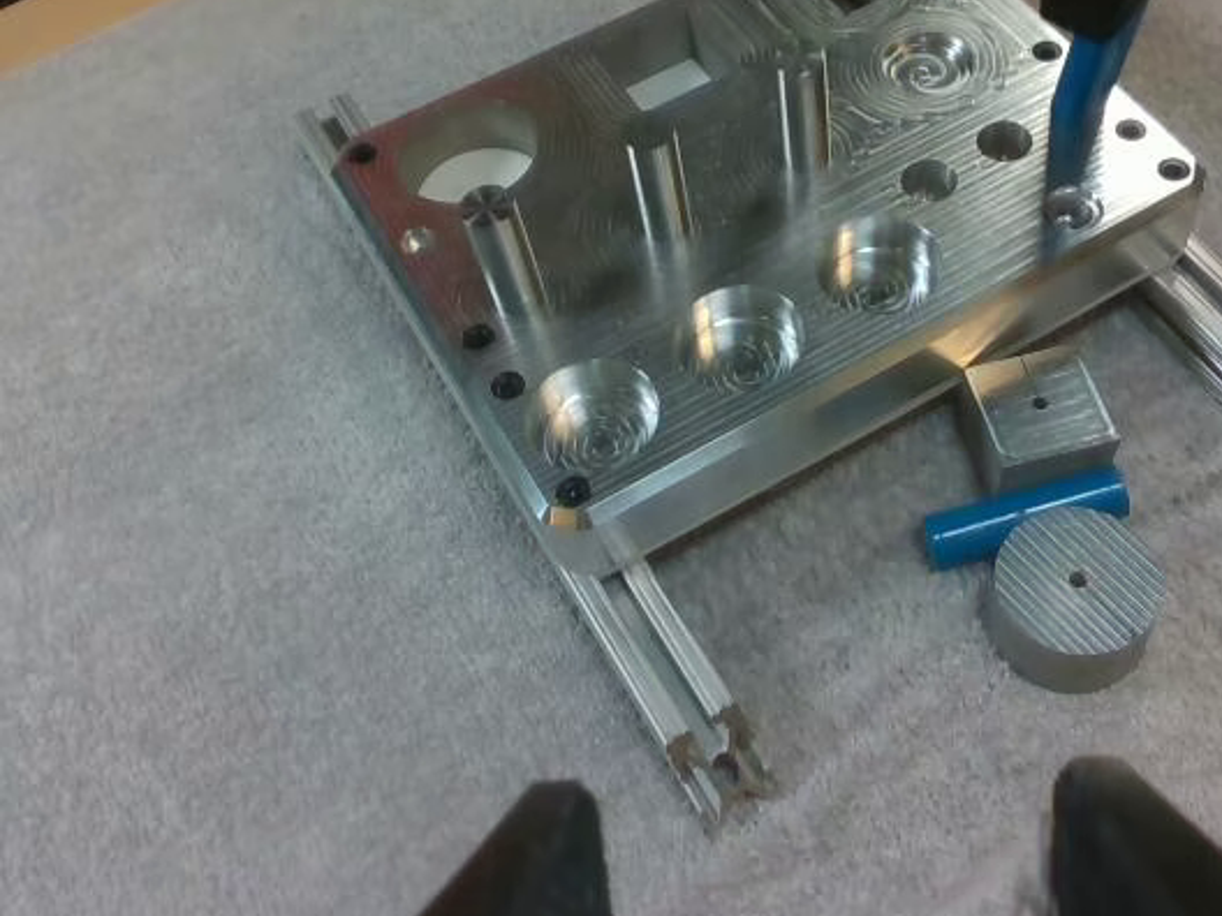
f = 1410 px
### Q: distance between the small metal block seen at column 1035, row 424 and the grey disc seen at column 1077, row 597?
Approx. 6.2 centimetres.

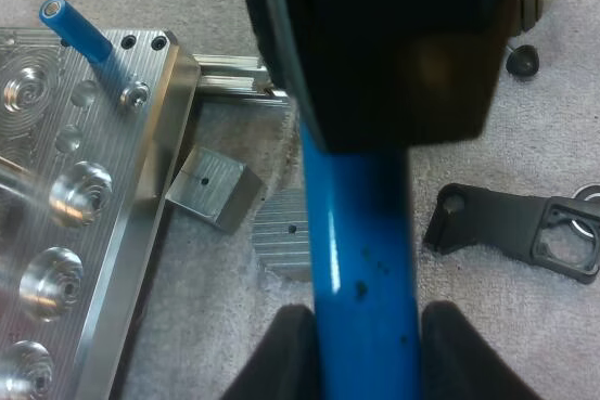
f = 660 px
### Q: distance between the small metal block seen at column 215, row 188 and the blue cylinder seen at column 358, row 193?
Approx. 32.2 centimetres.

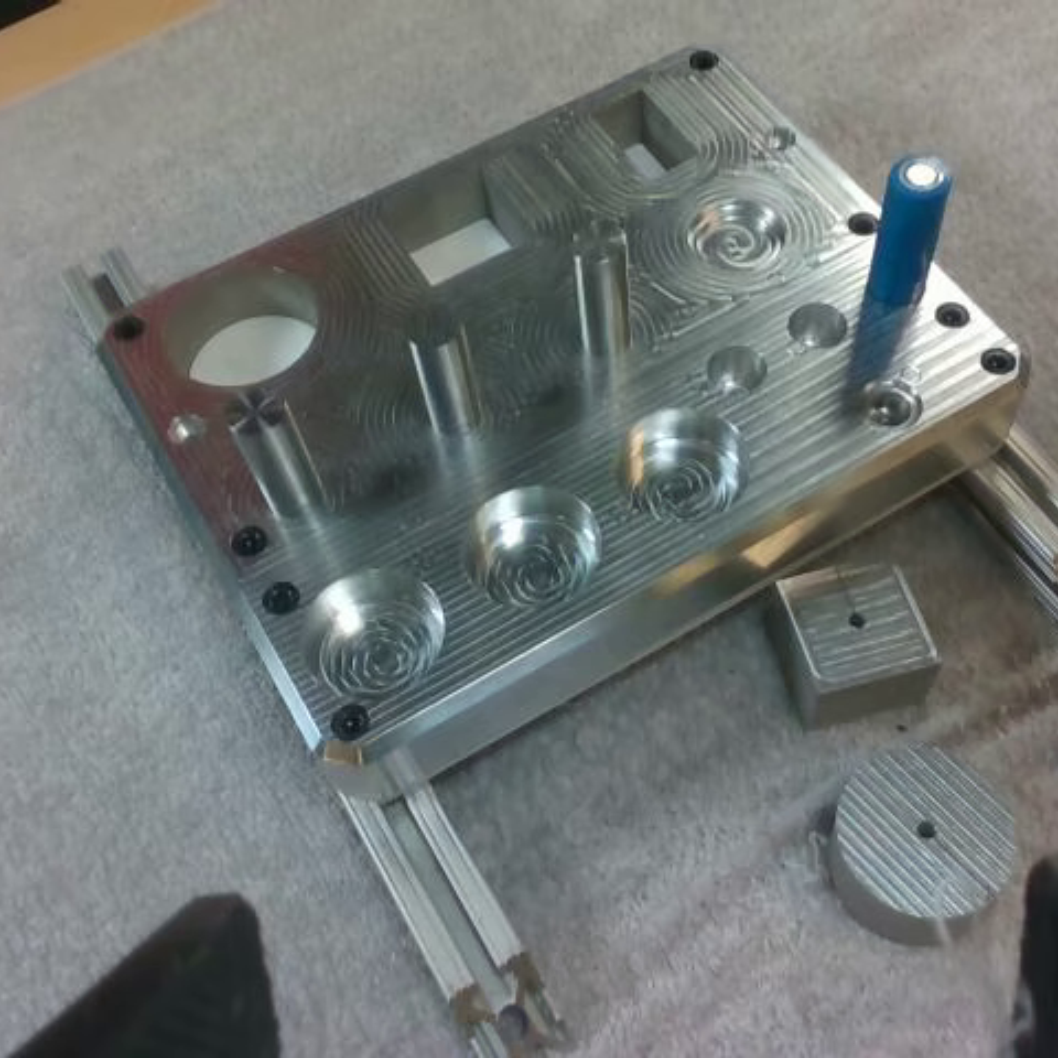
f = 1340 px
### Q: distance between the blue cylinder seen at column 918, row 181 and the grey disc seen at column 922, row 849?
Approx. 19.0 centimetres.

